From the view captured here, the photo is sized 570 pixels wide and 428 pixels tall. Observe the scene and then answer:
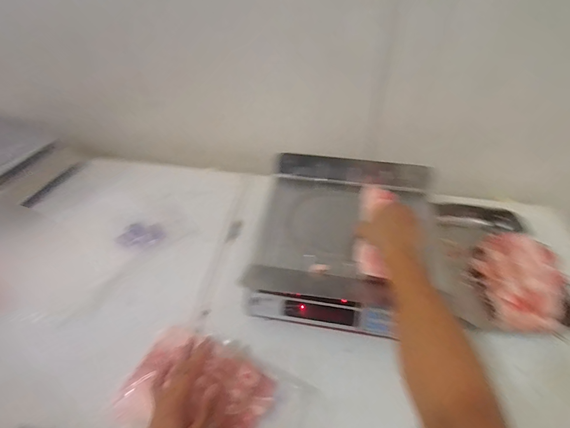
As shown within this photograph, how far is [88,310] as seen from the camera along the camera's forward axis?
60.8 centimetres

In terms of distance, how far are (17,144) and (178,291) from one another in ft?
1.920

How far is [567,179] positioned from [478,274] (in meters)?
0.382

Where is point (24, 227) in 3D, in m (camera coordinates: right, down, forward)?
(-0.625, 0.032, 0.740)

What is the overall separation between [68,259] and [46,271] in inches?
1.73

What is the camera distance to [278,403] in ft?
1.613

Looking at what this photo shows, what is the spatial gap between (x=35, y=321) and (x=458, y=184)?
1.009 m

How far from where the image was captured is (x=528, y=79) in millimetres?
680

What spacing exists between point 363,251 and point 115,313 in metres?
0.497

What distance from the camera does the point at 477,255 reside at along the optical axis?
2.223 feet

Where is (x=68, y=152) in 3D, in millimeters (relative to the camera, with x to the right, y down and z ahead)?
(-599, -171, 853)

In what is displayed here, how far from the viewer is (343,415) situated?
491mm

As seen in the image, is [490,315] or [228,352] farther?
[490,315]

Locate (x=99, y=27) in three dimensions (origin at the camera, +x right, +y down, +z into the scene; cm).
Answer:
(-41.9, -42.2, 69.6)

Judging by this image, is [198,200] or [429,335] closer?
[429,335]

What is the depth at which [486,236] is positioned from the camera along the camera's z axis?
0.689 meters

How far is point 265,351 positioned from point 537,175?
787 mm

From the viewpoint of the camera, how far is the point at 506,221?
739 mm

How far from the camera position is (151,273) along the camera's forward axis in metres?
0.661

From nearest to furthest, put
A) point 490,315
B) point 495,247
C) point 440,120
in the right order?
point 490,315
point 495,247
point 440,120

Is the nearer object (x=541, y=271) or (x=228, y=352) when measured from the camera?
(x=228, y=352)

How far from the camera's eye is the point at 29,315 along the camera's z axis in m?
0.595

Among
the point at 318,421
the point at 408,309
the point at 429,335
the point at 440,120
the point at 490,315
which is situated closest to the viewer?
the point at 429,335
